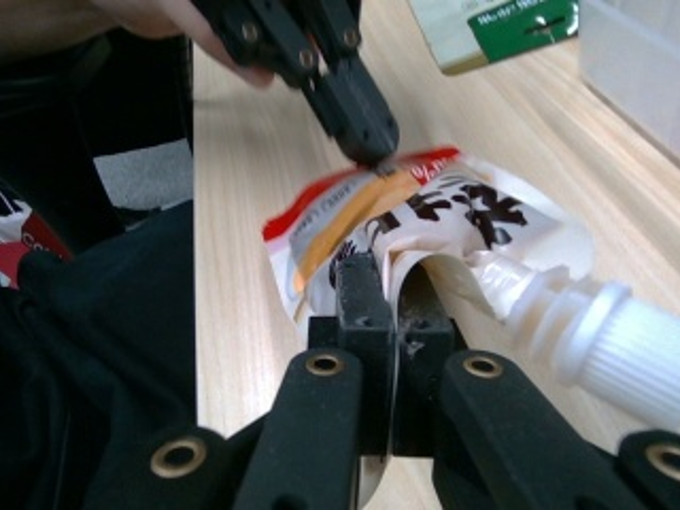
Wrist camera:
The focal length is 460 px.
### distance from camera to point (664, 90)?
18.0 cm.

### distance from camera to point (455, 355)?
7.3 cm.

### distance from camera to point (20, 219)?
100.1 cm.

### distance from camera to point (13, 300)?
32.3 cm.

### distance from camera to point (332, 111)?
18.0 cm.

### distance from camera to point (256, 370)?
19.5 cm.

